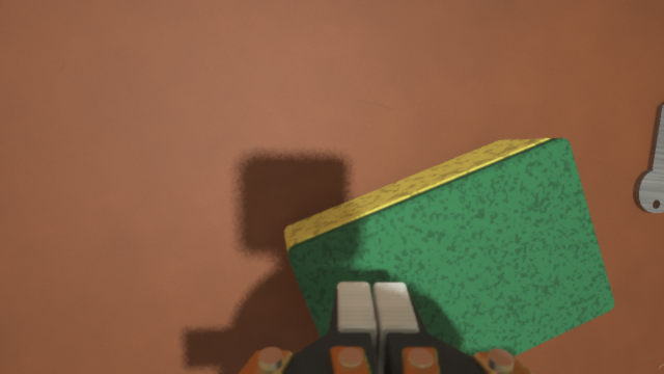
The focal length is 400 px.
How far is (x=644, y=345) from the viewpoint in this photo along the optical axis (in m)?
0.189

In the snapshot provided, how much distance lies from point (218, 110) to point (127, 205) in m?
0.049

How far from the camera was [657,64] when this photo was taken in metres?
0.176

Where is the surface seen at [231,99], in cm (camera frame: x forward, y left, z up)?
(14.9, 3.8, 3.3)

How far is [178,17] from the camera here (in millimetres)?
144

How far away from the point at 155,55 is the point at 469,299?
0.139 m

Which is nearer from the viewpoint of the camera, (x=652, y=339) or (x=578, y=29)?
(x=578, y=29)

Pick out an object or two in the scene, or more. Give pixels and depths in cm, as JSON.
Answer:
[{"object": "key", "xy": [654, 176], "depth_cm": 17.8}, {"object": "sponge", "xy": [468, 247], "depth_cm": 12.8}]

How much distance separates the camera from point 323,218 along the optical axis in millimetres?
144

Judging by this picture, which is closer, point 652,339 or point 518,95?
point 518,95

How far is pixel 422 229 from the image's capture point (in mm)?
125

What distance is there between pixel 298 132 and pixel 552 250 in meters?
0.099

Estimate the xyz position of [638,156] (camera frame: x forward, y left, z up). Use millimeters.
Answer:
(179, -138, 14)

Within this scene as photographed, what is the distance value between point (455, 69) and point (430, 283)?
8.8cm

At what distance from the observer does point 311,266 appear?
0.120m

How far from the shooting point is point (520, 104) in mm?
168

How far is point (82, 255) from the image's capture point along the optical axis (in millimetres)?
147

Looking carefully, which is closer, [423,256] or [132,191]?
[423,256]
